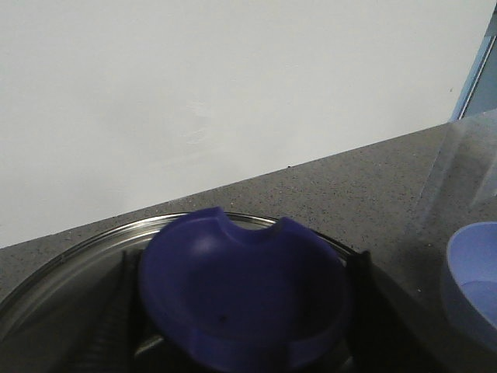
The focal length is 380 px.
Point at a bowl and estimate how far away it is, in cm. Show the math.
Position in the image: (249, 301)
Edge pixels: (138, 277), (350, 309)
Span in the image = sqrt((350 - 138)^2 + (309 - 277)^2) = 214 px
Real span ≈ 5.5 cm
Distance from the camera = focal length * real span / span in the image = 380 * 5.5 / 214 = 9.8 cm
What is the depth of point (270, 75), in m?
0.42
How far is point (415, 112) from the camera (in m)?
0.61
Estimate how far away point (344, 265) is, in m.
0.11
